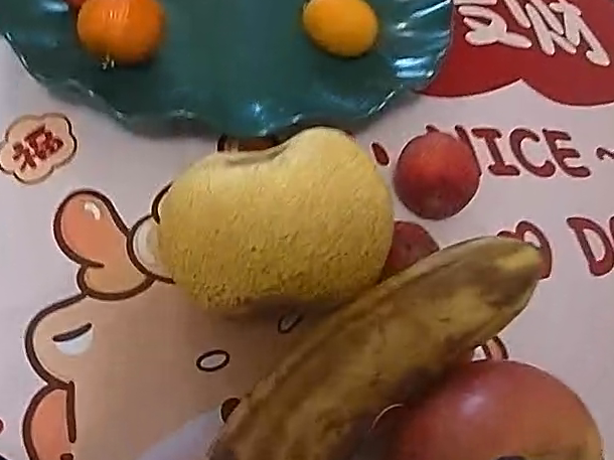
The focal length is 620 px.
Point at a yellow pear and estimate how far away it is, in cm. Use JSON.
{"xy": [278, 225], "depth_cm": 17.0}
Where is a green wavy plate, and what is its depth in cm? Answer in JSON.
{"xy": [236, 89], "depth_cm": 26.7}
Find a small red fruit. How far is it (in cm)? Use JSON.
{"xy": [434, 174], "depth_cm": 23.0}
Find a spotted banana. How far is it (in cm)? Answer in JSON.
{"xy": [344, 410], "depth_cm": 16.6}
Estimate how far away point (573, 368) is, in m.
0.23
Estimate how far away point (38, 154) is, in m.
0.25
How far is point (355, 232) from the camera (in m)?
0.17
